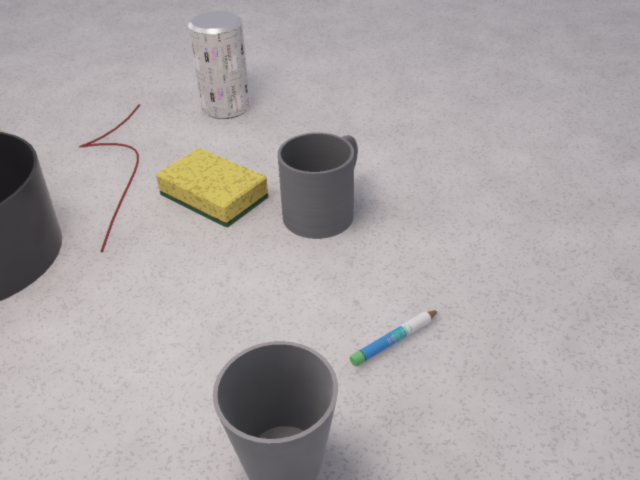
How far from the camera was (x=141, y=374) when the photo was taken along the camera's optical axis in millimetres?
548

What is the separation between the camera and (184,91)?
3.068 feet

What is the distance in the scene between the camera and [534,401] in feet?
1.70

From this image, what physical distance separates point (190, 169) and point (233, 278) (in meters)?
0.16

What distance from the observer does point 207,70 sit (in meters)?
0.83

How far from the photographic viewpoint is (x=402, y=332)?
0.56 m

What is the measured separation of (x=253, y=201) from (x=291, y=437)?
0.35 meters

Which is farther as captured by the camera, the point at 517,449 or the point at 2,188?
the point at 2,188

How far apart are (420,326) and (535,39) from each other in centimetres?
65.7

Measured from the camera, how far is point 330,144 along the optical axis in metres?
0.69

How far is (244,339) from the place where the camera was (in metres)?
0.57

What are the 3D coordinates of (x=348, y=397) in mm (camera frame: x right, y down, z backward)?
(23, 125, -524)

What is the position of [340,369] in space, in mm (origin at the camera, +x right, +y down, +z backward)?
(17, 107, -546)

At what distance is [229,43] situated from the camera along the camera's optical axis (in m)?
0.81

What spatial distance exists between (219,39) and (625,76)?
569 millimetres

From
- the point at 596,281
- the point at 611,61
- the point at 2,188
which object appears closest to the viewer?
the point at 596,281

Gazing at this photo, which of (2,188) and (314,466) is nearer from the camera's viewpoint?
(314,466)
